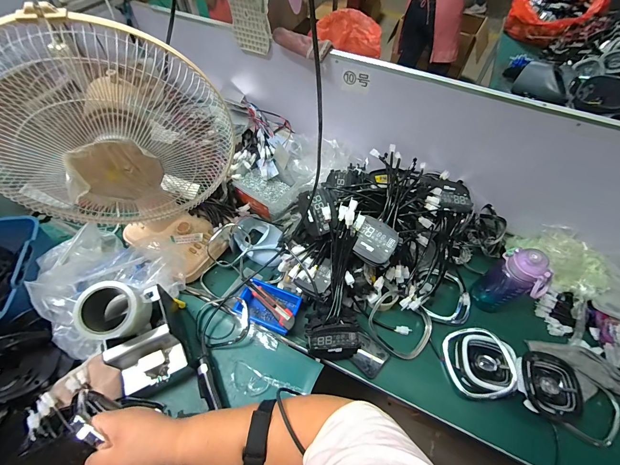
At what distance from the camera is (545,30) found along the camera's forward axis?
1.539m

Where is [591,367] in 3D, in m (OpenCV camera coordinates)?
(0.652, 0.312, 0.672)

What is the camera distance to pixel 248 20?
2.397 ft

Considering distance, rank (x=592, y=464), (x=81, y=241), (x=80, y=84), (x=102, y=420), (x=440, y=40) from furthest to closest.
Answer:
(x=440, y=40)
(x=81, y=241)
(x=592, y=464)
(x=80, y=84)
(x=102, y=420)

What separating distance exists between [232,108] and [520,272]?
0.899m

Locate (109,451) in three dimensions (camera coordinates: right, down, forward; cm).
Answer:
(-22.7, 24.8, 32.8)

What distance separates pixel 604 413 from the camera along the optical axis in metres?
0.636

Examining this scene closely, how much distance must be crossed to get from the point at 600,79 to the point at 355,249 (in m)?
0.850

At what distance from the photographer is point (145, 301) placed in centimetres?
62.1

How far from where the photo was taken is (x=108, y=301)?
0.605 metres

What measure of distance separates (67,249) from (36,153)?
1.104 feet

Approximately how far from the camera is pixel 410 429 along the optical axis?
1.263m

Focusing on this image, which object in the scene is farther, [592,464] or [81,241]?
[81,241]

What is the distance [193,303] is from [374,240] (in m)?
0.504

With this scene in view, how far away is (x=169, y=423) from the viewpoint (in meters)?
0.346

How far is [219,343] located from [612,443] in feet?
2.892

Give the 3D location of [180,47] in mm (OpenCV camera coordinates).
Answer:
(-370, -528, 828)

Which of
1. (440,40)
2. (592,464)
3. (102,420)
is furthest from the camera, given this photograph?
(440,40)

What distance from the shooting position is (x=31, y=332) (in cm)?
64.0

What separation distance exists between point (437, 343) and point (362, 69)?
0.718 m

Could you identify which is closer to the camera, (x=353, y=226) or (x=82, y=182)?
(x=82, y=182)

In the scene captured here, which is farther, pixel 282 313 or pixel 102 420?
pixel 282 313

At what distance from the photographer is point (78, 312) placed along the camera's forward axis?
519 millimetres
